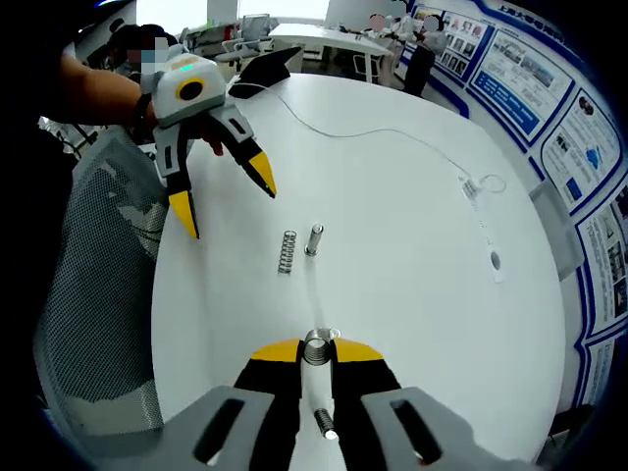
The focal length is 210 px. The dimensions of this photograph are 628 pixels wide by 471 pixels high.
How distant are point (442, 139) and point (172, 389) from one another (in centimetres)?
78.6

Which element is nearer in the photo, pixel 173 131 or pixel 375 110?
pixel 173 131

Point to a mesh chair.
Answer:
(93,294)

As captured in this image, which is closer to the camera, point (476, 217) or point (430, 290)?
point (430, 290)

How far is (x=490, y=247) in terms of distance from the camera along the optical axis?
12.72 inches

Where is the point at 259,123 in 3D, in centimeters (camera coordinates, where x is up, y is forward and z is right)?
(24.6, 36.7, -12.1)

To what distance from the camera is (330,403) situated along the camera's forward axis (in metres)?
0.182

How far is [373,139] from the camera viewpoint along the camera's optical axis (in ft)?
1.288

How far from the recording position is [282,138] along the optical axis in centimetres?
35.0

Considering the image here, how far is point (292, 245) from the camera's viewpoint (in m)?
0.255

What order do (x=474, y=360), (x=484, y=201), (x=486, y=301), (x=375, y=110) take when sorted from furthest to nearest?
(x=375, y=110) → (x=484, y=201) → (x=486, y=301) → (x=474, y=360)

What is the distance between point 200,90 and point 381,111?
0.496 meters

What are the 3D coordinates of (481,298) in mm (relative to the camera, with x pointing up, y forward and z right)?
(-100, 269, 287)

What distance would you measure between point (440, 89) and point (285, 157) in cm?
323.3

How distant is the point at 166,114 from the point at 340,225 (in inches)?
10.00

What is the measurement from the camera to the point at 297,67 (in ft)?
6.205

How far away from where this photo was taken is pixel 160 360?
0.166 meters

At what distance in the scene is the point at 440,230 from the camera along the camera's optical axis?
0.314 meters
